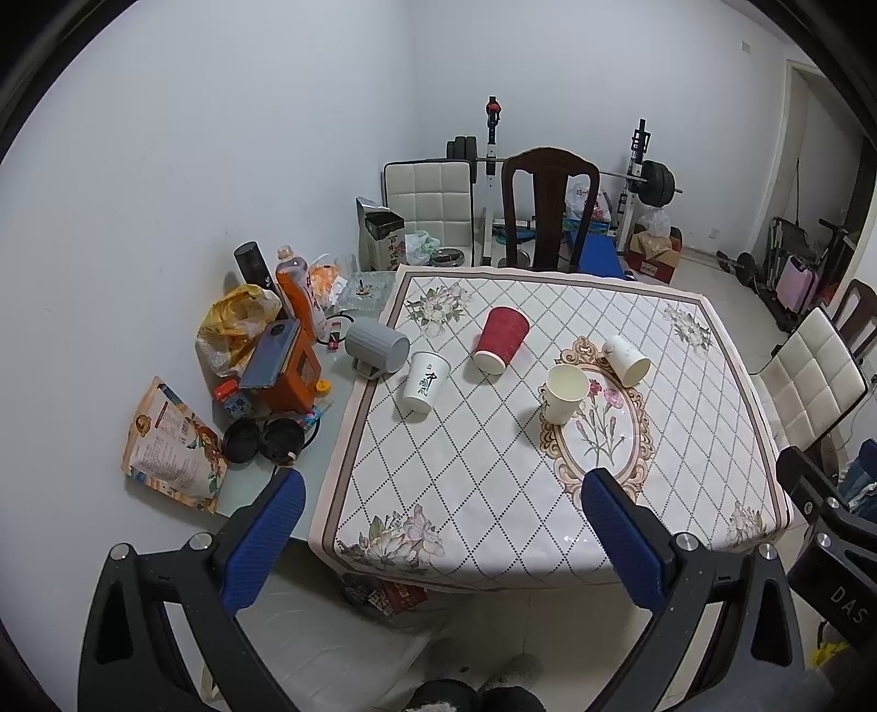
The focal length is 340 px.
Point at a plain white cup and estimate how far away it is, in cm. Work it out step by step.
Pixel: (427, 372)
Edge pixels: (419, 411), (433, 352)
Size in pixels = sqrt((433 - 419)^2 + (411 - 352)^2) = 61 px
Physical size ≈ 10.3 cm
Distance = focal length * physical size / size in pixels = 340 * 10.3 / 61 = 57.4 cm
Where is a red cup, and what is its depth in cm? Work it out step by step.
Pixel: (507, 327)
Edge pixels: (484, 372), (515, 309)
Size in pixels = sqrt((515 - 484)^2 + (372 - 309)^2) = 70 px
Physical size ≈ 13.4 cm
Distance = focal length * physical size / size in pixels = 340 * 13.4 / 70 = 65.1 cm
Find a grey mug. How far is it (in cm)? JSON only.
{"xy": [379, 349], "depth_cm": 60.0}
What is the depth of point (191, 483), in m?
0.42
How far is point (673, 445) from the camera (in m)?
0.50
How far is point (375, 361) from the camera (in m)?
0.61
